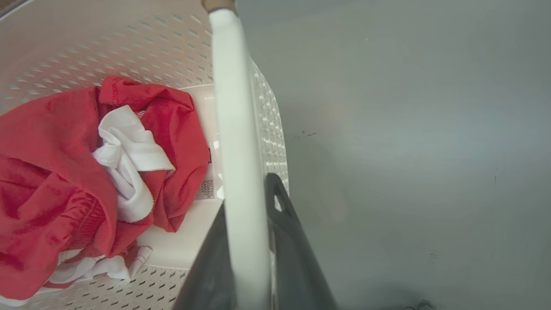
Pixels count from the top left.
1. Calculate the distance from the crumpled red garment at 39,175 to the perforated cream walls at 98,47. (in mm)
My estimate is 109 mm.
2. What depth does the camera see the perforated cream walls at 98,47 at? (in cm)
Roughly 19.1 cm.
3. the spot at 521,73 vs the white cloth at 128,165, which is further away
The spot at 521,73 is farther.
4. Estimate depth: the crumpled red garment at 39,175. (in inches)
It's roughly 6.7 in from the lens.
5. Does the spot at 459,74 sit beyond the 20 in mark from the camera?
no
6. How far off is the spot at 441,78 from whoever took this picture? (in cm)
About 32.1 cm.
